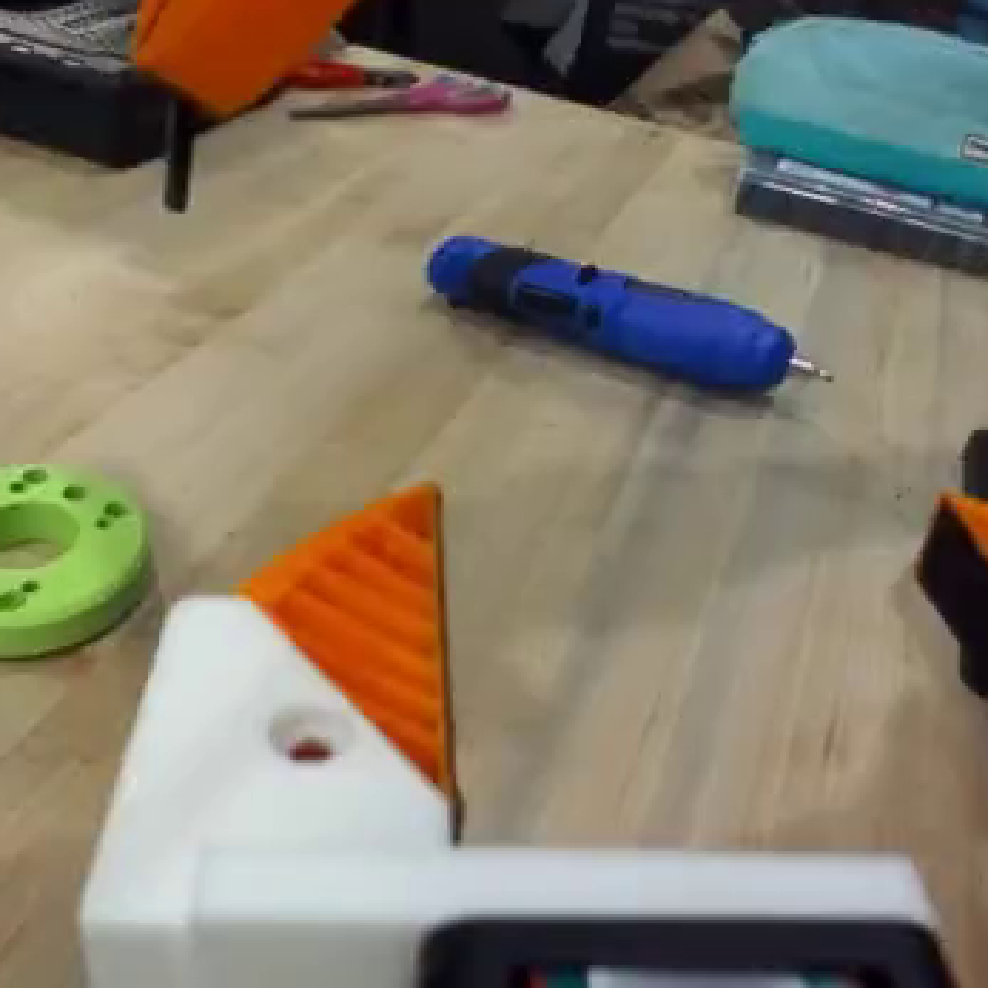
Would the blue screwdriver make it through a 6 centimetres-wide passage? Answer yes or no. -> yes
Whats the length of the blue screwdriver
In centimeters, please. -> It comes to about 22.8 centimetres.
